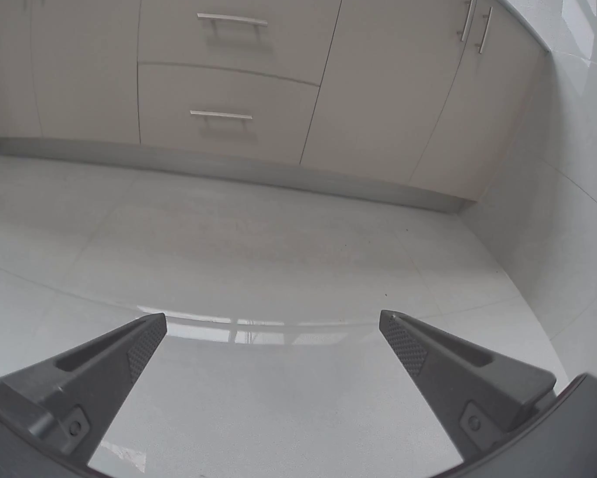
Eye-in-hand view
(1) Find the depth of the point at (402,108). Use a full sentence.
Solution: The point at (402,108) sits 0.527 m from the camera.
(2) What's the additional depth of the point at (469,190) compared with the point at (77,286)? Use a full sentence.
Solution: The point at (469,190) is farther from the camera than the point at (77,286) by 0.484 m.
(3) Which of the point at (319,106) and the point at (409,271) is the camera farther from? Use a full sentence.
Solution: Ranking the point at (319,106) and the point at (409,271) by depth, the farther comes out as the point at (409,271).
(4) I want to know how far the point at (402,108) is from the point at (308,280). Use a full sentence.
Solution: Measured point to point, the point at (402,108) and the point at (308,280) are 0.507 m apart.
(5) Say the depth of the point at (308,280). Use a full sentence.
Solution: The distance between the lens and the point at (308,280) is 0.478 m.
